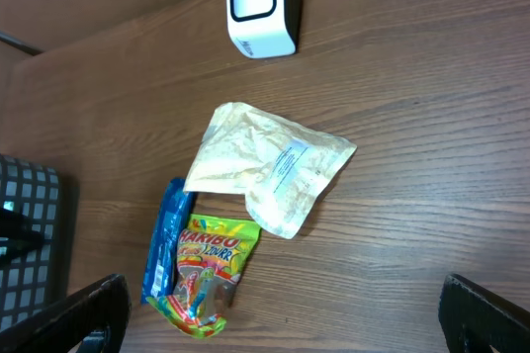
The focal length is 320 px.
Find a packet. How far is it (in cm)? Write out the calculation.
Location: (219, 239)
Edge pixels: (178, 327), (232, 220)
Apparent size = √((232 - 178)² + (327 - 220)²) = 120 px
Physical size ≈ 15.2 cm
Depth = focal length × physical size / apparent size = 320 × 15.2 / 120 = 40.5 cm
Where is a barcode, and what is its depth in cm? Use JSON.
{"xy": [157, 285], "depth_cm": 47.7}
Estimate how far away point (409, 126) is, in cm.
37.5
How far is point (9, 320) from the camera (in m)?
0.514
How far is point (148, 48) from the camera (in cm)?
62.1
